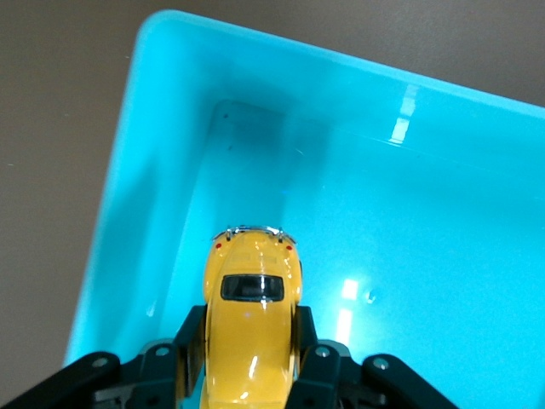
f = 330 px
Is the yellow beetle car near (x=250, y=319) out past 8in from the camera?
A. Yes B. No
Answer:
B.
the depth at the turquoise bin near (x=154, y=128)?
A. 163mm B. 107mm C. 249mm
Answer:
A.
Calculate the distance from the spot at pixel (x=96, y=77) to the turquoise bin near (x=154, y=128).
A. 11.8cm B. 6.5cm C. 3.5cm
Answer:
A.
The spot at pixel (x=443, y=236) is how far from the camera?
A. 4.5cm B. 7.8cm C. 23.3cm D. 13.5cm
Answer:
C.
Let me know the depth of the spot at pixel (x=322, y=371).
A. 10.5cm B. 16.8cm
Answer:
A.
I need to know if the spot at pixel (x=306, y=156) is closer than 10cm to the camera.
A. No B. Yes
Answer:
A.
